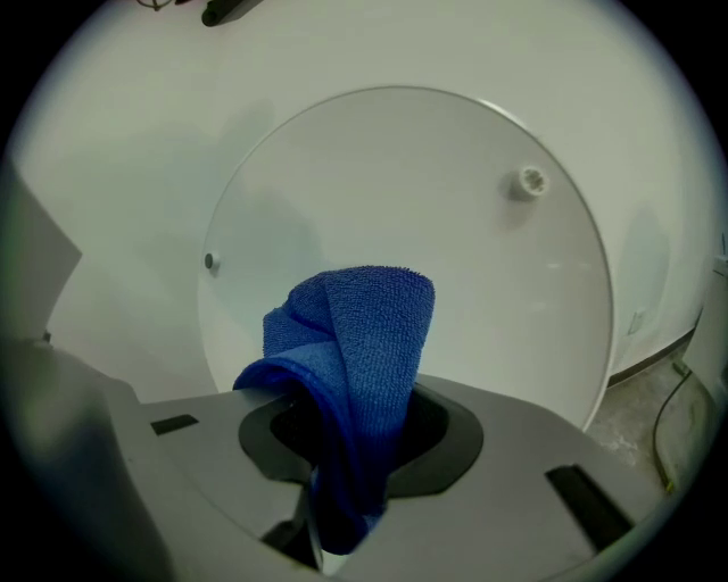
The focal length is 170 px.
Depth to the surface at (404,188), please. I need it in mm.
Depth: 101 millimetres.
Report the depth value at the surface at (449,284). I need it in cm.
I'd estimate 10.3 centimetres.
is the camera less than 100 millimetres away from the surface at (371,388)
yes
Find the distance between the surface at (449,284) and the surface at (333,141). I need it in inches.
They're about 5.2 inches apart.
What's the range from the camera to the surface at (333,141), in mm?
103 millimetres, roughly.
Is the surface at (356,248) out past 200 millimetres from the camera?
no
